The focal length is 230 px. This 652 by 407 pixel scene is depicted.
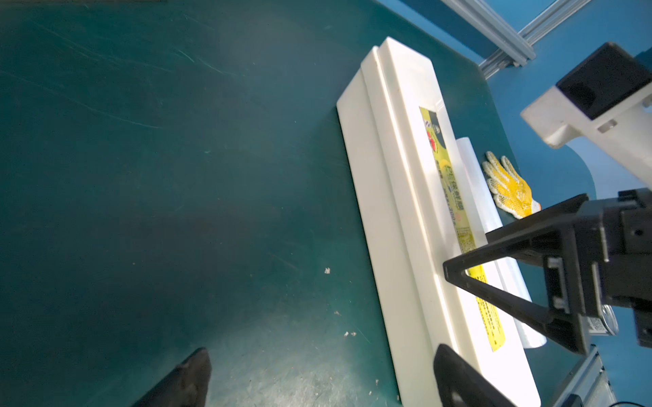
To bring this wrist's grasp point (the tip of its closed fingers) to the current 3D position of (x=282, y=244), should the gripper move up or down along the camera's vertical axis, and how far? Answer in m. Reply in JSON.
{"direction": "up", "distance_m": 0.025}

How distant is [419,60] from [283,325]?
10.80 inches

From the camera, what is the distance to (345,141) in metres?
0.276

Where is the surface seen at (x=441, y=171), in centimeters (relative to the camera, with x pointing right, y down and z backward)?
(10.8, -3.6, -20.6)

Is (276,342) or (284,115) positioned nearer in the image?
(276,342)

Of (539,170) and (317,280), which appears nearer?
(317,280)

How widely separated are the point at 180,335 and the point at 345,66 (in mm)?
347

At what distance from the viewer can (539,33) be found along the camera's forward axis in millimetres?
573

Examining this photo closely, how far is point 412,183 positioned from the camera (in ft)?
0.651

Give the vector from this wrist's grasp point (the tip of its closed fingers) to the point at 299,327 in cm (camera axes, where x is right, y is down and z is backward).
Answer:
(-2.0, 4.0, -10.1)

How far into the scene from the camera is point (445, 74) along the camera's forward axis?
0.502 metres

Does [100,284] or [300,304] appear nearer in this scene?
[100,284]

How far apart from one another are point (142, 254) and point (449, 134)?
28.1 cm

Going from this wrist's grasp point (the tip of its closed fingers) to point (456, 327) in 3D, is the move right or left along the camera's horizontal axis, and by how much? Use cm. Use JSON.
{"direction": "right", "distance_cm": 10.2}

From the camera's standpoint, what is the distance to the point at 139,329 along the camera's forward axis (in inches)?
5.72

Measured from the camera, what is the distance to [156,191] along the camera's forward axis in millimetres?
169

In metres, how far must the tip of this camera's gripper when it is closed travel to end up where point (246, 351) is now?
0.107

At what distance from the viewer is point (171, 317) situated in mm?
155

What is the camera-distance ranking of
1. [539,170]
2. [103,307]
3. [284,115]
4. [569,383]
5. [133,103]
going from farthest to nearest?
[539,170] > [569,383] > [284,115] > [133,103] > [103,307]

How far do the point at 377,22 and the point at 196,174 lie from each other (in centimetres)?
41.6

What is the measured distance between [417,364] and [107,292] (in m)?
0.243

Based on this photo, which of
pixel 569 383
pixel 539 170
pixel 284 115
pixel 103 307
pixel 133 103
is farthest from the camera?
pixel 539 170

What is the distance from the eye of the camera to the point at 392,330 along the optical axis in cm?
22.9

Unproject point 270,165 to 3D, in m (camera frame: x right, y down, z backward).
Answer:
(-0.051, -0.044, -0.222)

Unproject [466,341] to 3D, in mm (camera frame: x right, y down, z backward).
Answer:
(106, 87, -168)

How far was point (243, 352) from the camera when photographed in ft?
0.560

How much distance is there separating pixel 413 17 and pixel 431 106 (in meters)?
0.403
